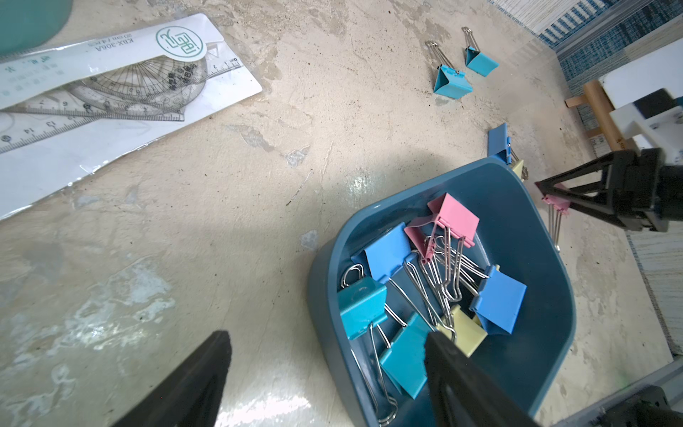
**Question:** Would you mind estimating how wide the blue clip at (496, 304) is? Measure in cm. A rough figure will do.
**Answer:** 4 centimetres

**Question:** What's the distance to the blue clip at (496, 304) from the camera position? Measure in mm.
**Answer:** 212 millimetres

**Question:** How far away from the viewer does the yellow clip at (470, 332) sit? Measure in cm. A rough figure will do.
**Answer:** 21 centimetres

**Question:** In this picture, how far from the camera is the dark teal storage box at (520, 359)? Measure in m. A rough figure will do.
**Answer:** 0.20 metres

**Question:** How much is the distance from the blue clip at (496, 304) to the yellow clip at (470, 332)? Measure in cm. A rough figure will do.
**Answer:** 3 centimetres

